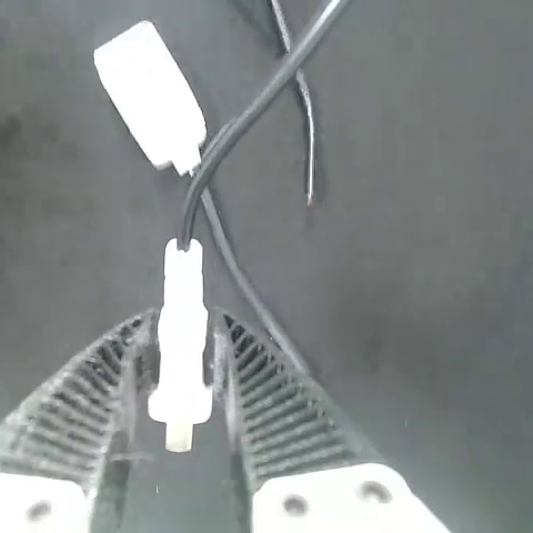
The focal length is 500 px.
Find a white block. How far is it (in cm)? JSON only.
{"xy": [148, 96], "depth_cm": 21.2}
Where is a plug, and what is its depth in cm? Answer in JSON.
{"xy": [182, 278], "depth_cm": 13.4}
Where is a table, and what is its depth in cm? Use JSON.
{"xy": [441, 333], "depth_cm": 24.3}
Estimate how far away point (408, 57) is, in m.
0.246
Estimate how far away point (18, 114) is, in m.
0.232
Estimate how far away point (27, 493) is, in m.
0.075
